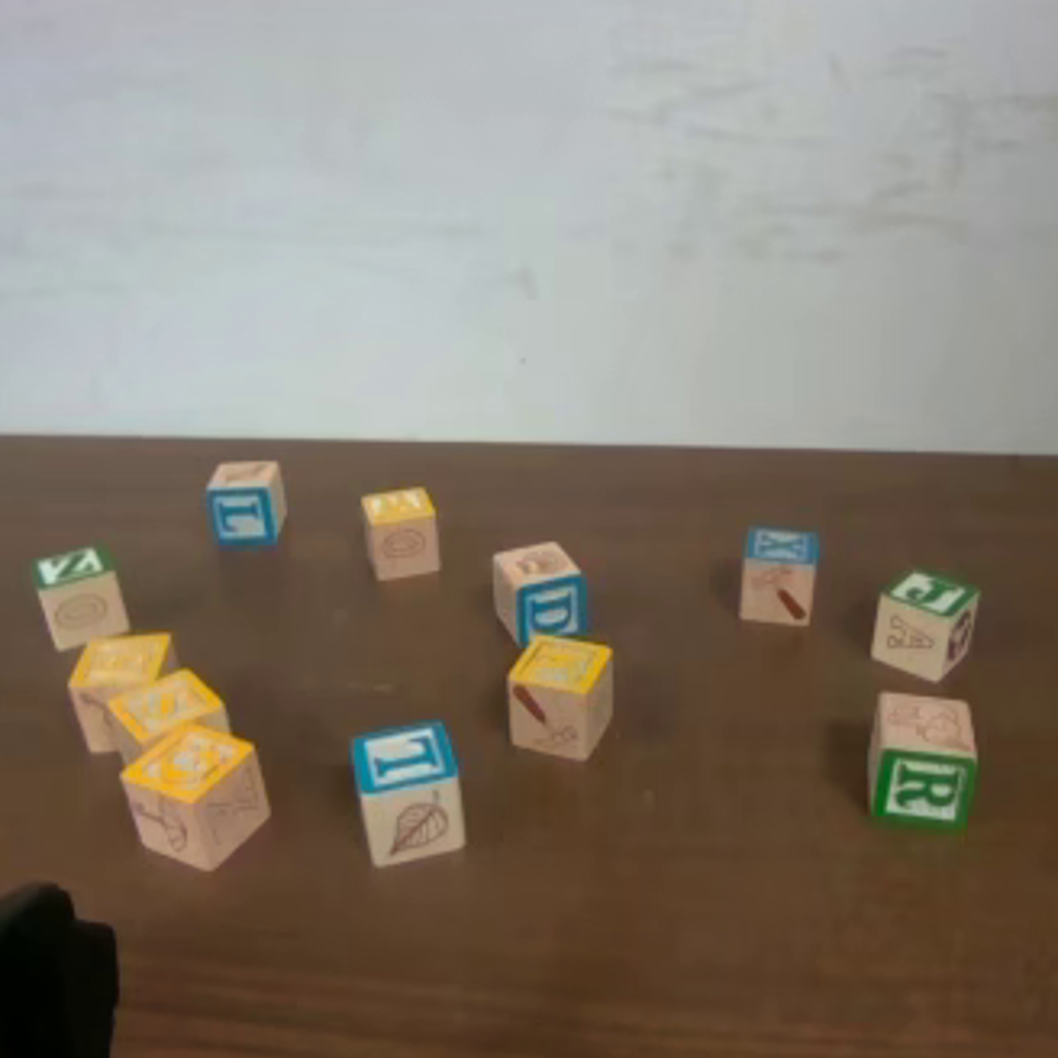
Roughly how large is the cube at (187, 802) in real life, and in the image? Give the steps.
Physical span: about 4.7 cm
Edge pixels: (143, 843), (250, 745)
Span in pixels = sqrt((250 - 143)^2 + (843 - 745)^2) = 145 px
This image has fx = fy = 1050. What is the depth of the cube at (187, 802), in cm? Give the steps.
Depth = focal length * physical span / span in pixels = 1050 * 4.7 / 145 = 34.0 cm
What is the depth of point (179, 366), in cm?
62.5
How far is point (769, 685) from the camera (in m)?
0.420
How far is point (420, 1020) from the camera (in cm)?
28.6
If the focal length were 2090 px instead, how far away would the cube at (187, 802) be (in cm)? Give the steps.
Depth = focal length * physical span / span in pixels = 2090 * 4.7 / 145 = 67.7 cm
